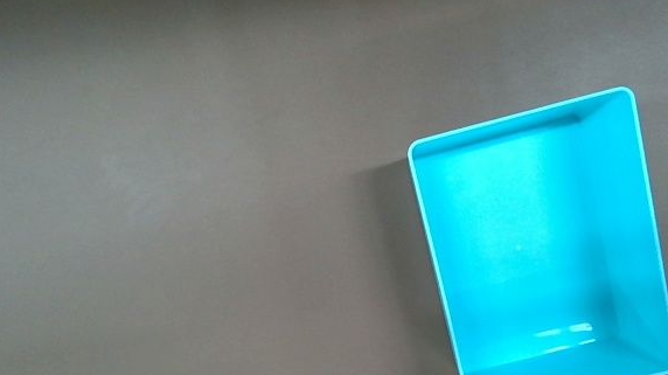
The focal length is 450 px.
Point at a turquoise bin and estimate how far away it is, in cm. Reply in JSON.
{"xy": [535, 198], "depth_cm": 58.2}
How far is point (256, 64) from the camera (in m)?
0.566
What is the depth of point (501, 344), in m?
0.610
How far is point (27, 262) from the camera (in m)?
0.607
